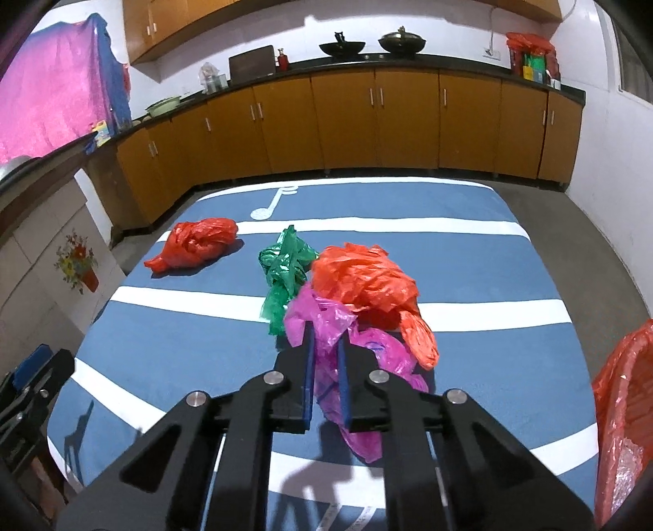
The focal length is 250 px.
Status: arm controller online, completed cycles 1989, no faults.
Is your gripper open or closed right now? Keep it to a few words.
Partly open

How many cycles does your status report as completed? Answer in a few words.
1989 cycles

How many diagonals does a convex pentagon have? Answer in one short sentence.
A convex pentagon has five diagonals.

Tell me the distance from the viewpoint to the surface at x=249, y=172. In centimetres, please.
~170 cm

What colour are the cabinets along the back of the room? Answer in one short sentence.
The cabinets are brown.

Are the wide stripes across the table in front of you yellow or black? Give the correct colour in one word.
White

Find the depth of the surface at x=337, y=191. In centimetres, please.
~37 cm

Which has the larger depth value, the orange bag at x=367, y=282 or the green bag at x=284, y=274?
The green bag

